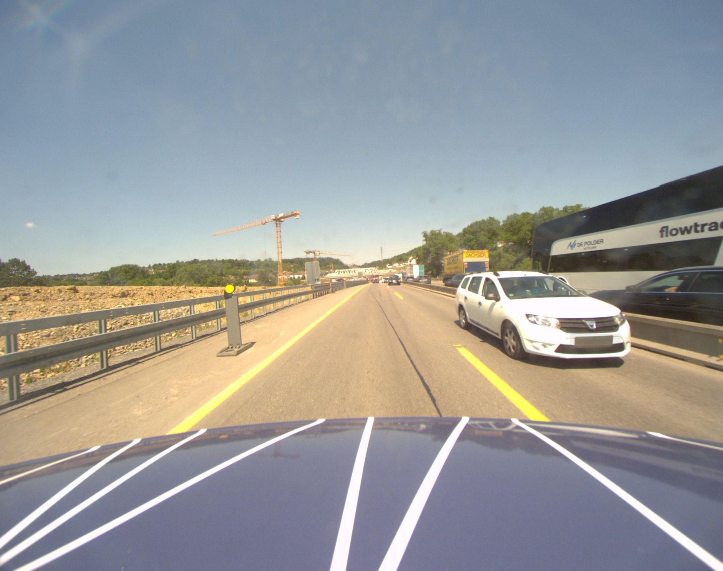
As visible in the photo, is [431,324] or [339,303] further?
[339,303]

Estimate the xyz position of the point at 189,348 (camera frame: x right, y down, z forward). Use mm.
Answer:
(-4541, 1669, 7642)

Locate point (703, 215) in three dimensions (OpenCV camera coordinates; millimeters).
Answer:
(8823, -1783, 6816)

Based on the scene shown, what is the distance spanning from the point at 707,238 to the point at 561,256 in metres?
5.62

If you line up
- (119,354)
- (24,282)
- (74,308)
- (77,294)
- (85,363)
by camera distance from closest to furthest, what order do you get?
(85,363)
(119,354)
(74,308)
(77,294)
(24,282)

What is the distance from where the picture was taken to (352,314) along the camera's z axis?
12.3 m

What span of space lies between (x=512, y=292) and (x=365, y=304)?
29.5 ft

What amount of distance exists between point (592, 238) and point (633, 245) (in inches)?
71.1

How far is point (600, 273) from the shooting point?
1032 centimetres

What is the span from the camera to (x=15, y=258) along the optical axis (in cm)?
6602

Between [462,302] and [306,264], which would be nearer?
[462,302]

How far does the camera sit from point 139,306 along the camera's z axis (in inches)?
571

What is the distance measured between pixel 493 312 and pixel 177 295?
62.4 feet

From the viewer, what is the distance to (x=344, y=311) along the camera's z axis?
44.2 ft

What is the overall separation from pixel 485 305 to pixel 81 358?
7.53 meters

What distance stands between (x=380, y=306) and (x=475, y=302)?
8.28 m

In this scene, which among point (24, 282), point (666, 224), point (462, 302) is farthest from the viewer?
point (24, 282)

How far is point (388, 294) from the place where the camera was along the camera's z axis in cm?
2324

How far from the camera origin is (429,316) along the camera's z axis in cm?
1071

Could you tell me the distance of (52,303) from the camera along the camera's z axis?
37.8 ft

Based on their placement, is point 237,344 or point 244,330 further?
point 244,330

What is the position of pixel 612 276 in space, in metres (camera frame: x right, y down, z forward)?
(9.04, -0.34, 9.72)

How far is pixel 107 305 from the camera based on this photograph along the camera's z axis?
518 inches
